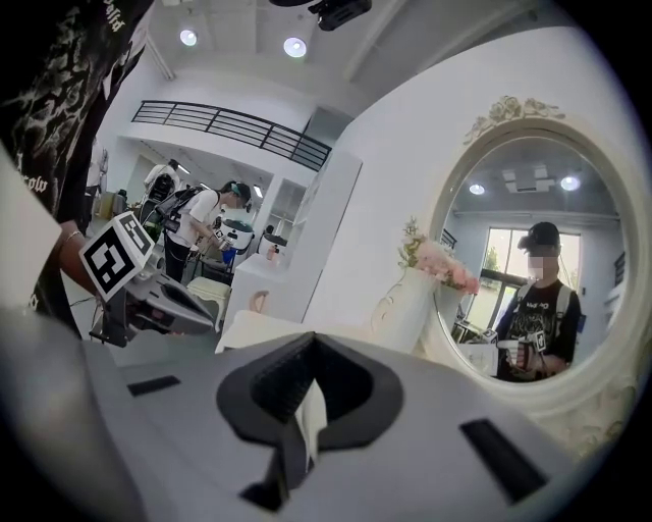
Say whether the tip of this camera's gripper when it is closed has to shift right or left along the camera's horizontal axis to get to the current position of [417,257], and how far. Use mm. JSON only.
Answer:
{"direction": "right", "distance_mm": 205}

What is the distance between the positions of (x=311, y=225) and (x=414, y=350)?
0.961m

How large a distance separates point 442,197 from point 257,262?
4.759ft

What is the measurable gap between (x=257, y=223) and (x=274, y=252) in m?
1.345

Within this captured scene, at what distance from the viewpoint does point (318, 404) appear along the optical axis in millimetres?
187

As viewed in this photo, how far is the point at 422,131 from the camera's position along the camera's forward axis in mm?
485

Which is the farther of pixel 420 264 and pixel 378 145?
pixel 378 145

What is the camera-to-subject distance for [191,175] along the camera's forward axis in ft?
10.651

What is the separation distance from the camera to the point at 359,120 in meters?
1.794

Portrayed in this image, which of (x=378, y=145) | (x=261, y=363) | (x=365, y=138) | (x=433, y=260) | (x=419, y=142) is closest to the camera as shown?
(x=261, y=363)

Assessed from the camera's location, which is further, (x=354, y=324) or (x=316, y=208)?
(x=316, y=208)

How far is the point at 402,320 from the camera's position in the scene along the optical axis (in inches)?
10.93

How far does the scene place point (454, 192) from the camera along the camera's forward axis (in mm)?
336

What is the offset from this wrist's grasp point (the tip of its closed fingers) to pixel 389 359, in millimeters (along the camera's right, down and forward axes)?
(43, -3, -40)

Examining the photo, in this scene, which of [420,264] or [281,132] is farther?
[281,132]

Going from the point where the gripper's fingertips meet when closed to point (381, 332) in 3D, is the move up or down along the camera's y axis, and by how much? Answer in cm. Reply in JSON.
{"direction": "down", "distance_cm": 11.0}

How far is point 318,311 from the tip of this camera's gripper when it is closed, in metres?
0.897

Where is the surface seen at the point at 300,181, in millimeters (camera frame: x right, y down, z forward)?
(-426, -1698, 3096)

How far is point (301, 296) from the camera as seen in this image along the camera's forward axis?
1142 mm

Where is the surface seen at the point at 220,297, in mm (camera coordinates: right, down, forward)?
(-849, 313, 1169)

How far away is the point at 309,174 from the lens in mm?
3123

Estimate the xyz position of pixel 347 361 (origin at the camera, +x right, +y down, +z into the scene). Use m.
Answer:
(0.015, 0.052, 0.071)

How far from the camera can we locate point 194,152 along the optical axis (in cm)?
245.0

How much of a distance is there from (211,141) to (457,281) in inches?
170.68

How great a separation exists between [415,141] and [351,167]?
2.010 feet

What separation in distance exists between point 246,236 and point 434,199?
2494 mm

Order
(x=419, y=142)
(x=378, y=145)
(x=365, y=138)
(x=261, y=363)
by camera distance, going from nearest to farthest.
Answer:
(x=261, y=363), (x=419, y=142), (x=378, y=145), (x=365, y=138)
